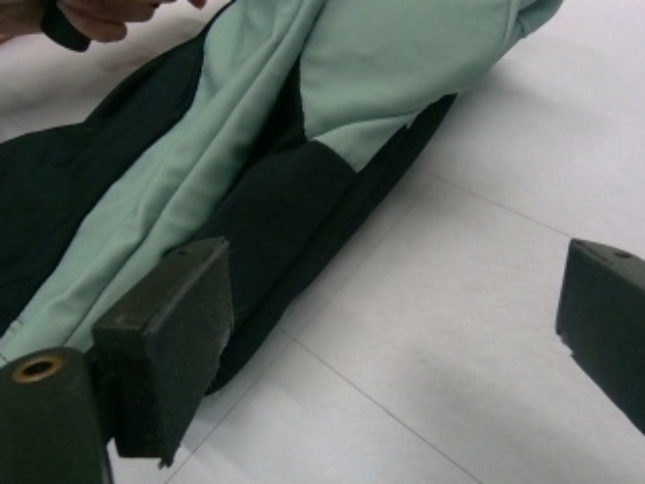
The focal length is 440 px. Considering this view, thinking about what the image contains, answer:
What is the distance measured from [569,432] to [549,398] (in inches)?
0.44

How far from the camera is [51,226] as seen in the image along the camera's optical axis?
0.21 metres

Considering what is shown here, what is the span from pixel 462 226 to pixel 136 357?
14.6 centimetres

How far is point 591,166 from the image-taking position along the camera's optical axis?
188mm

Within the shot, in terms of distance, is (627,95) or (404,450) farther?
(627,95)

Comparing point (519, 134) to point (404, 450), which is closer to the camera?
point (404, 450)

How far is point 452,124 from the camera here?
0.710 feet

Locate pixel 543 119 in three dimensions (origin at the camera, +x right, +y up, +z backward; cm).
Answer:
(10.9, 6.0, -20.8)

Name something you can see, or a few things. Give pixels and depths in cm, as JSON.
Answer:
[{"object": "green cloth", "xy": [331, 111], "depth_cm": 17.5}]

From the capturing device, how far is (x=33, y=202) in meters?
0.23

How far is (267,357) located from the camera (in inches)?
6.50

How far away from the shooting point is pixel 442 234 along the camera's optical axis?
181mm

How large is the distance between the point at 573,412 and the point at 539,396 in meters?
0.01

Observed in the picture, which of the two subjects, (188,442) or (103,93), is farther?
(103,93)

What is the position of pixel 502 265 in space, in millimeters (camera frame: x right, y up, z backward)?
(71, -9, -168)

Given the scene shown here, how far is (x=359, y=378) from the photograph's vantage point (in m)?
0.15

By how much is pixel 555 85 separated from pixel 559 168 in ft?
0.19

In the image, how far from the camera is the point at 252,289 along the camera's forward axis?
0.16m
